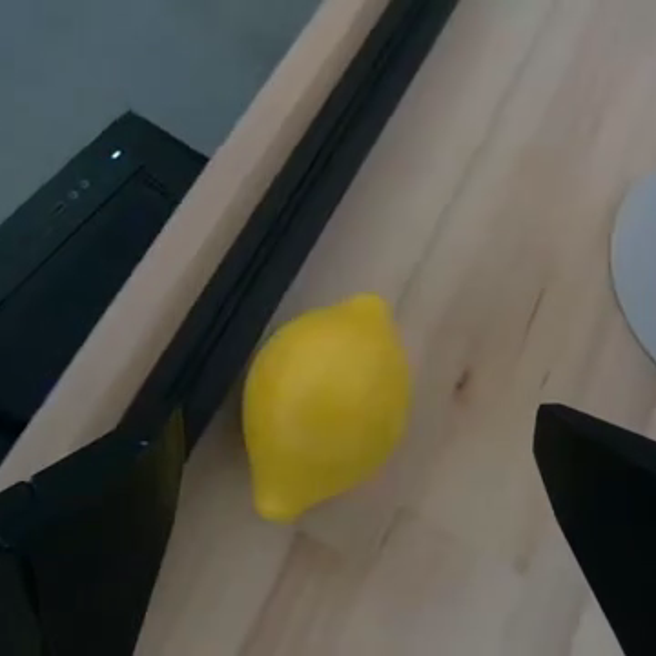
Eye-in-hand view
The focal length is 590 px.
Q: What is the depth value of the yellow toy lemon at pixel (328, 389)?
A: Roughly 14 cm
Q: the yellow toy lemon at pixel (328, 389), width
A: Roughly 4 cm
